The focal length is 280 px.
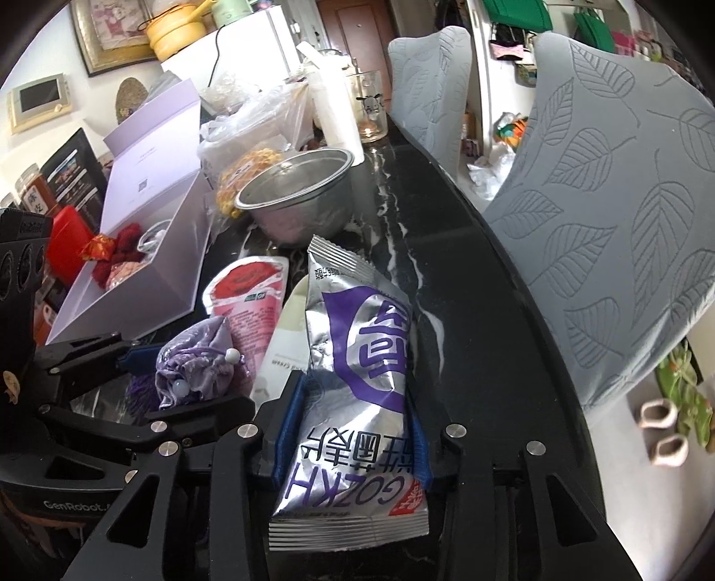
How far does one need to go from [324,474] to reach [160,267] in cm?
18.8

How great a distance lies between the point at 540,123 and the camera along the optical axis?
0.290 metres

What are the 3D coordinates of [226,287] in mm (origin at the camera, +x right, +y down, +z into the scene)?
(-94, -13, 193)

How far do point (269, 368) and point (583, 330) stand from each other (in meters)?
0.354

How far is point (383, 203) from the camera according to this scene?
23.4 centimetres

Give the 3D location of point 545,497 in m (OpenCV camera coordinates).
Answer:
(0.048, 0.048, 0.043)

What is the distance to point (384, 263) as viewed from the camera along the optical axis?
18.5cm

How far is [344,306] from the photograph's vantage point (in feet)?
0.358

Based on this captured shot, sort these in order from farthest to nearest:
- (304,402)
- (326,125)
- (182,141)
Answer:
(182,141)
(326,125)
(304,402)

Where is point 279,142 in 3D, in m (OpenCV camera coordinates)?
(-0.083, -0.190, 0.273)

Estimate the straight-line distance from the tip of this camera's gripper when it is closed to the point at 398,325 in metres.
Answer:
0.044

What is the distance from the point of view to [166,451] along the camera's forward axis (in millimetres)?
61

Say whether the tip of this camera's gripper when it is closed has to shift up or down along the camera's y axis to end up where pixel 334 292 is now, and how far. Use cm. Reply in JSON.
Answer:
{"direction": "up", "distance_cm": 4.2}

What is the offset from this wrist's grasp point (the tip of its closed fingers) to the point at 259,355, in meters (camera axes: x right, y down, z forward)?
(-0.053, -0.008, 0.019)

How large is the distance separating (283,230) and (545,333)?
184mm

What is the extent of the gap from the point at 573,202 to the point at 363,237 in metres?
0.311

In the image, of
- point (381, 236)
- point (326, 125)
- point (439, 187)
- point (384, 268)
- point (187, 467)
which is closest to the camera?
point (187, 467)

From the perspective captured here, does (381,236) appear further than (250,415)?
Yes

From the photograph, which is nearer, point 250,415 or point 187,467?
point 187,467

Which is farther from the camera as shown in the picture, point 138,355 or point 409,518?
point 138,355

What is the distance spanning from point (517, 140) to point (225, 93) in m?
1.639

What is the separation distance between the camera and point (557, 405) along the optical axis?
0.100 metres

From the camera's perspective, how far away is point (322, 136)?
41.8 cm

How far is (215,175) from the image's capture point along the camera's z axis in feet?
0.998

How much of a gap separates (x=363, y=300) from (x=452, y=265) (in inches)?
3.59

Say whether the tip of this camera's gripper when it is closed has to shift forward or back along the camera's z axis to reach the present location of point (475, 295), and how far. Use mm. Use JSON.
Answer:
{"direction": "forward", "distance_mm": 23}

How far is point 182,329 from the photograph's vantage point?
19.4 centimetres
